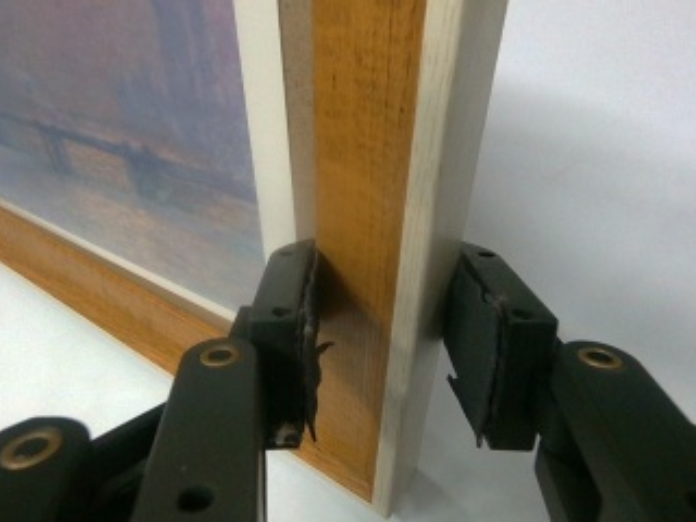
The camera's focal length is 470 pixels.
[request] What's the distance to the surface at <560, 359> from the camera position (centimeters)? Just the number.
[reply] 7.0
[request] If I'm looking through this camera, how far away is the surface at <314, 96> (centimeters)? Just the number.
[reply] 8.0
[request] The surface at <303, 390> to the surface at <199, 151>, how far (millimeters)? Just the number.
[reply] 69
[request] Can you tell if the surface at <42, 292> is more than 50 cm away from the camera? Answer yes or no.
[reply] no
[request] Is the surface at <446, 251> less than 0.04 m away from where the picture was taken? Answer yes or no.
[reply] no
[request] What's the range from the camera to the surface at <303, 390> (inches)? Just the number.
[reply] 3.0
